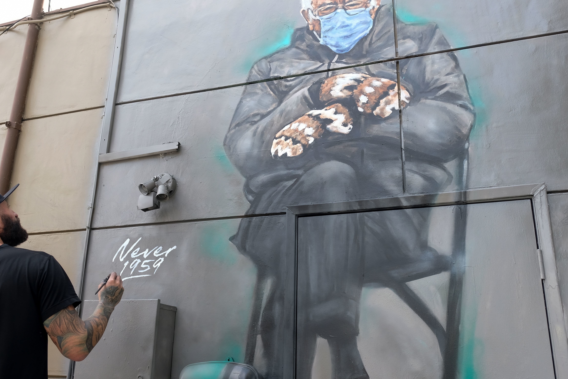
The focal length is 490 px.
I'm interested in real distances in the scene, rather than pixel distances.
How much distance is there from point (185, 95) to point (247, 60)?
643 millimetres

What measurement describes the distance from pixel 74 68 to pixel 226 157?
7.04 ft

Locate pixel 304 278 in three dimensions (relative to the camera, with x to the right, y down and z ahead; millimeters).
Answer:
(146, 635, 3502)

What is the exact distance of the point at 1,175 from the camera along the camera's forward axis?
15.7 feet

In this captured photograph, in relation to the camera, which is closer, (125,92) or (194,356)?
(194,356)

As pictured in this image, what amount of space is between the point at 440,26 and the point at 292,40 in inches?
47.9

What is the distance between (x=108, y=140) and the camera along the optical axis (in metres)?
4.52

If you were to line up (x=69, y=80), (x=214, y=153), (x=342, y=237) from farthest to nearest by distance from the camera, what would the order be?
(x=69, y=80), (x=214, y=153), (x=342, y=237)

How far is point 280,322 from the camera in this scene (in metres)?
3.49

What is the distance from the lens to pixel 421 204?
337 centimetres

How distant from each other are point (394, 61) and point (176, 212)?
2.13m

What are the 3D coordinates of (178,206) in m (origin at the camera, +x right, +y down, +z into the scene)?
(-0.87, 0.14, 4.07)

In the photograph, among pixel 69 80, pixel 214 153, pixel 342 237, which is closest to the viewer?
pixel 342 237

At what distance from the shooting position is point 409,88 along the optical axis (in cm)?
372

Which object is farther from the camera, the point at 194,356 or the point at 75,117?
the point at 75,117

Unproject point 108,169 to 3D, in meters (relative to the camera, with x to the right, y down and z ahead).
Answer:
(-1.58, -0.18, 4.45)

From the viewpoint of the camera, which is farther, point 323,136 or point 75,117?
point 75,117

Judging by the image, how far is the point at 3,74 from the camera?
5.30 meters

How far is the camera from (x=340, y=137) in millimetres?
3767

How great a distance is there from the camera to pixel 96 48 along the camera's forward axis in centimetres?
501

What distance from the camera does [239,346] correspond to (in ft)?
11.6

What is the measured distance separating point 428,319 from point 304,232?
1.04 metres

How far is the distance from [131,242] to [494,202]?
2839 millimetres
